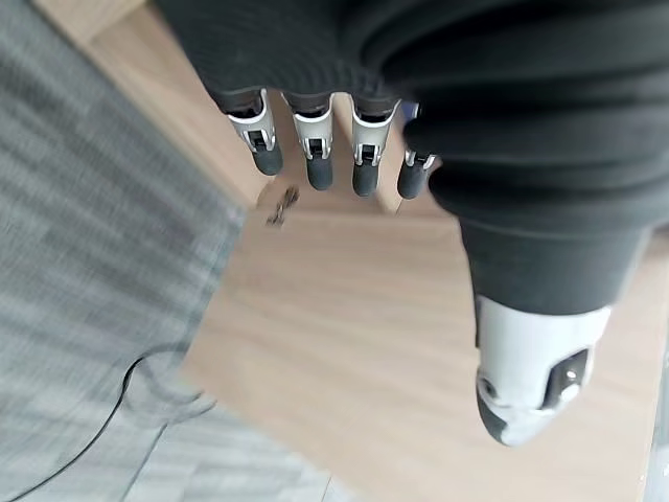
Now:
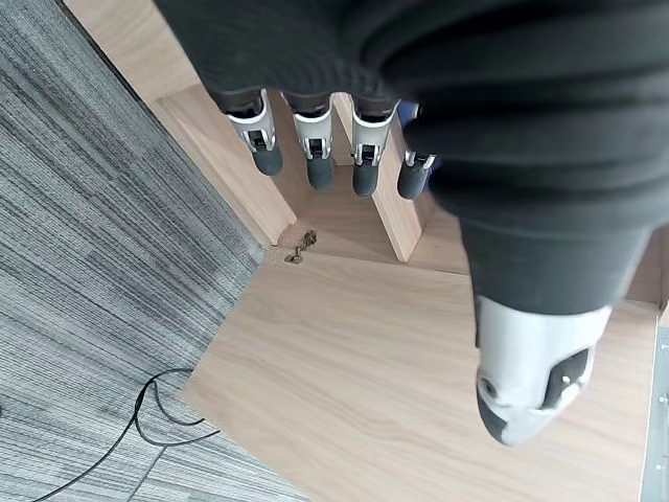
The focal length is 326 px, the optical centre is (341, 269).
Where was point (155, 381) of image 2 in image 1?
[144, 361]
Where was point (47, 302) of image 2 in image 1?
[11, 289]
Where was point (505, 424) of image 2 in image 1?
on the gripper
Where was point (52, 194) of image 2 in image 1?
out of view
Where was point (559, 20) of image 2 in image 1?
on the gripper
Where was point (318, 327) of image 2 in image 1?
[309, 293]
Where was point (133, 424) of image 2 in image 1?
[125, 406]
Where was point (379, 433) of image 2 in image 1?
[382, 399]
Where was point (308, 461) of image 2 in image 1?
[310, 431]
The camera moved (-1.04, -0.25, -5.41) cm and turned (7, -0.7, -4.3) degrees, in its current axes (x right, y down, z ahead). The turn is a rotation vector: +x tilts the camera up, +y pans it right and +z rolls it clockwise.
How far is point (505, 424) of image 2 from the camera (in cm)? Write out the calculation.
Match in image 1: it moves with the camera, so can't triangulate
Estimated depth ≈ 8.6 cm
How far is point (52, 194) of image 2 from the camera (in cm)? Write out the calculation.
Match in image 1: out of view, so can't triangulate
Estimated depth ≈ 53.8 cm
